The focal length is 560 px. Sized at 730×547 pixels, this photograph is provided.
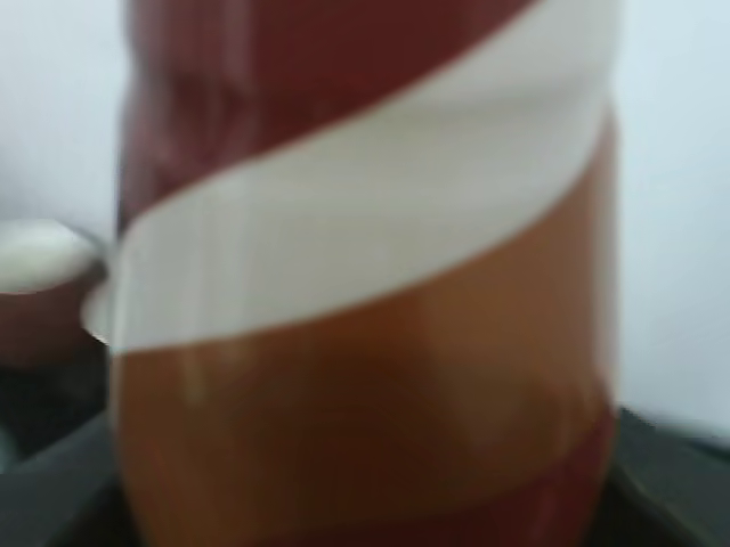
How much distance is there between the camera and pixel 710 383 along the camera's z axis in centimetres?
33.3

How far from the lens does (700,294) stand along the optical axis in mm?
376
